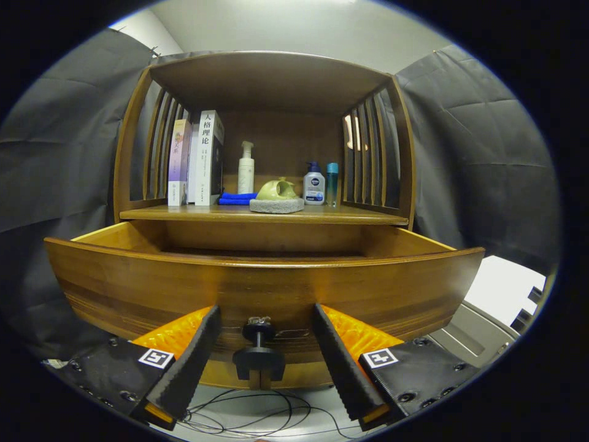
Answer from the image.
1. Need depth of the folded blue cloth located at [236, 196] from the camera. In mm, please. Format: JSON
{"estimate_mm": 454}
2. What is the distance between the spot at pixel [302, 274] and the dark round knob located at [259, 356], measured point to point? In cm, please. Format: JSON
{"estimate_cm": 7.2}
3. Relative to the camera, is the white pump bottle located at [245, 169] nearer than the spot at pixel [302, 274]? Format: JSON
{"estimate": false}
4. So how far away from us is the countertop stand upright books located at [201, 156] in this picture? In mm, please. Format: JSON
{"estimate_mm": 391}
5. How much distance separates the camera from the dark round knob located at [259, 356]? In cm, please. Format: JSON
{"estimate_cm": 9.8}
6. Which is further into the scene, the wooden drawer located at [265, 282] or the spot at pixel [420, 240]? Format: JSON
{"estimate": "spot at pixel [420, 240]"}
